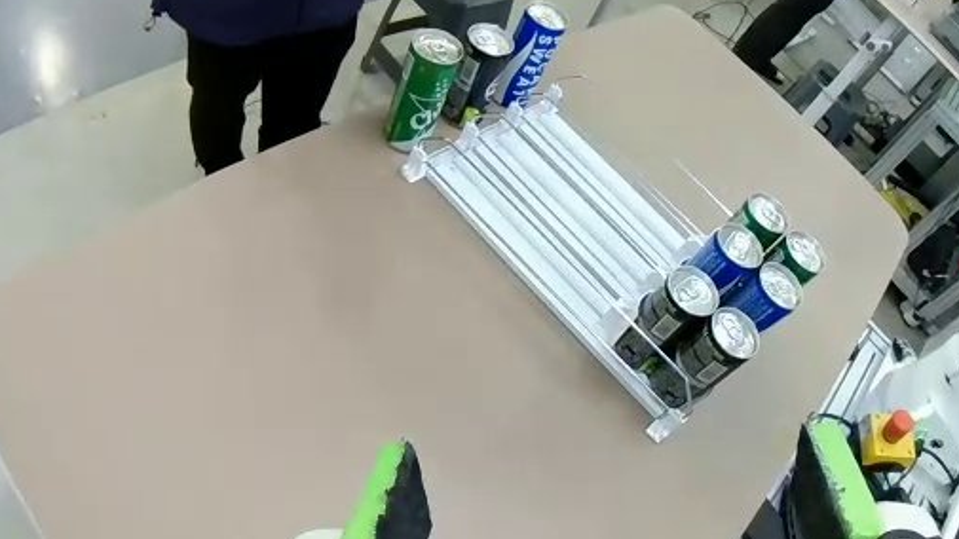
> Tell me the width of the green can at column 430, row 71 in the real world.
about 5 centimetres
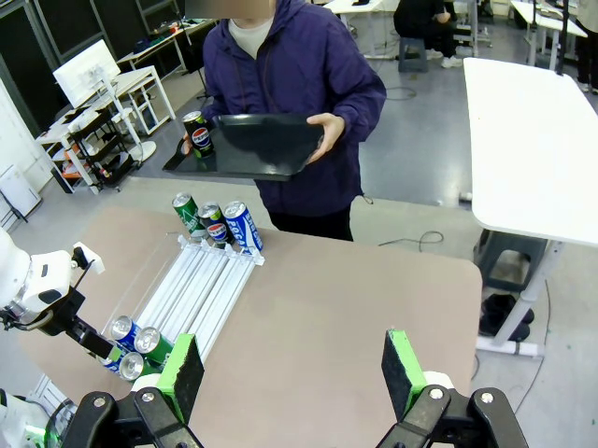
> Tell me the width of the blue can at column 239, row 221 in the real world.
about 5 centimetres
